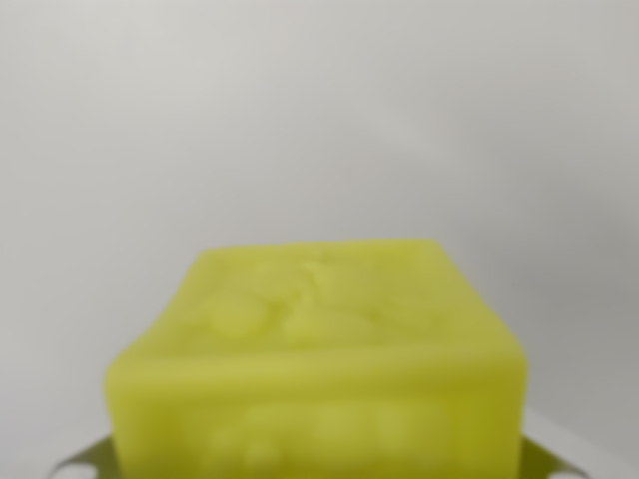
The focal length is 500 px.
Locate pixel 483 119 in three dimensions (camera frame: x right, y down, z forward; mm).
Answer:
(102, -80, 332)

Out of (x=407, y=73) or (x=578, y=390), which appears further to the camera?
(x=578, y=390)

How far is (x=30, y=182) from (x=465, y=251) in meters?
0.302

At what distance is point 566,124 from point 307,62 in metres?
0.173

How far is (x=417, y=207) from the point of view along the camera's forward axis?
0.348 m

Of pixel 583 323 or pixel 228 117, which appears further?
pixel 583 323

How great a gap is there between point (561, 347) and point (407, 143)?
0.630 feet

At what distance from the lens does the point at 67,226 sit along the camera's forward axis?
1.155 ft

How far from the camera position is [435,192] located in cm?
34.5

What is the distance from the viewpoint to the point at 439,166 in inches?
13.40

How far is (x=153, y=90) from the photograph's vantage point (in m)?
0.327

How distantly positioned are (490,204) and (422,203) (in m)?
0.046

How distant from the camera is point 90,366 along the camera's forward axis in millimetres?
382

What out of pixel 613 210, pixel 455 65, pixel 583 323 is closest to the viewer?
pixel 455 65

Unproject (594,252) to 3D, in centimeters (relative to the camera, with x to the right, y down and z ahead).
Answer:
(18.7, 0.8, 35.7)

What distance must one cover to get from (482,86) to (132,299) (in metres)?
0.282

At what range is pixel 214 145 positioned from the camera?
337 millimetres

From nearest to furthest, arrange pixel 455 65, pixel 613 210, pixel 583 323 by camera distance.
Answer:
pixel 455 65 < pixel 613 210 < pixel 583 323

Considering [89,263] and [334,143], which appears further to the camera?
[89,263]

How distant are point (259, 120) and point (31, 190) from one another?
0.533 ft

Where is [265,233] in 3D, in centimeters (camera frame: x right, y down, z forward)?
(-4.4, -0.6, 35.3)

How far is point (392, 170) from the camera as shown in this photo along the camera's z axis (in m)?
0.341

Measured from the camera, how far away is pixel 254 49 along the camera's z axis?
32.0 centimetres
